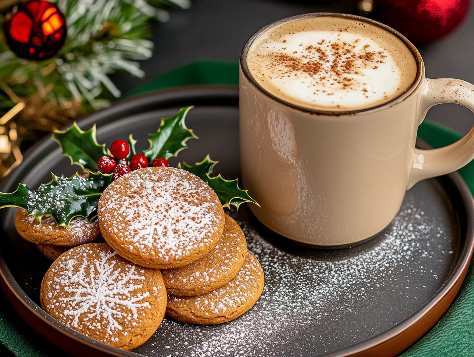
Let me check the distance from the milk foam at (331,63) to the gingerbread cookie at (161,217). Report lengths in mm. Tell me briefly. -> Close to 107 millimetres.
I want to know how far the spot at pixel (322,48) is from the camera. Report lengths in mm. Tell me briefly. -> 354 millimetres, roughly.
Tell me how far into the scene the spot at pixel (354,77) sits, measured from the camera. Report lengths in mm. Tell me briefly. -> Estimated at 335 millimetres.
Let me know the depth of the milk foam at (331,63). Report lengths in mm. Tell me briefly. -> That's 344 millimetres.
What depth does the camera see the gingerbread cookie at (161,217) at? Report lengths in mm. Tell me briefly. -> Roughly 336 millimetres from the viewpoint.
